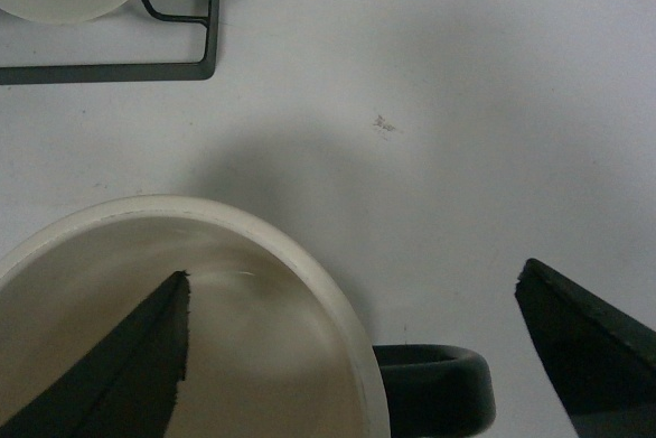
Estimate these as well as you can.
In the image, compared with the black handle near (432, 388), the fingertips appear higher.
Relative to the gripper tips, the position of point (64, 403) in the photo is lower.
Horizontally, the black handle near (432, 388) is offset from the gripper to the right.
